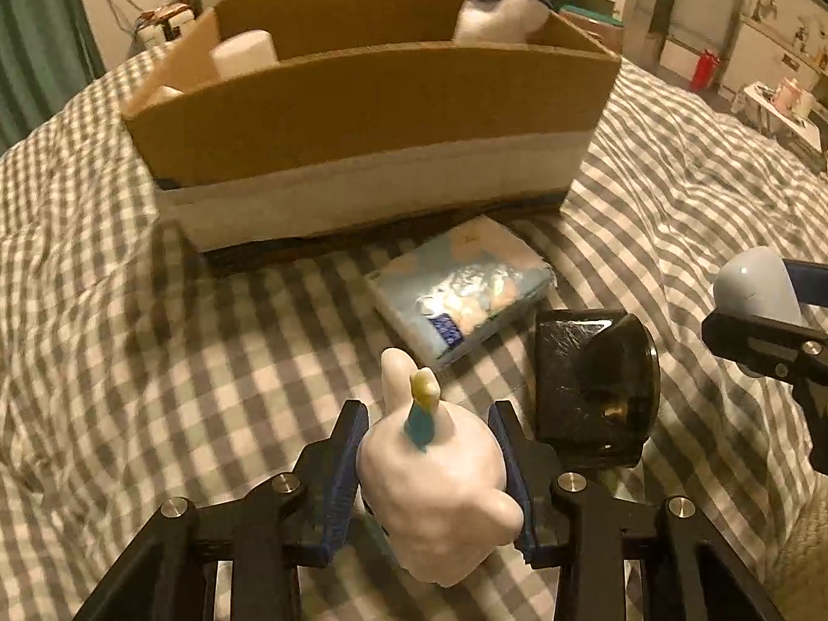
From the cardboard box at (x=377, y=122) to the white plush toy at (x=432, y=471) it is 12.3 centimetres.
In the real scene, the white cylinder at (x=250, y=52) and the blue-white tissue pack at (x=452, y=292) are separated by 15.7 centimetres, point to point.
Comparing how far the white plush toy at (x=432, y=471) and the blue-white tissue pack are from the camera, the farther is the blue-white tissue pack.
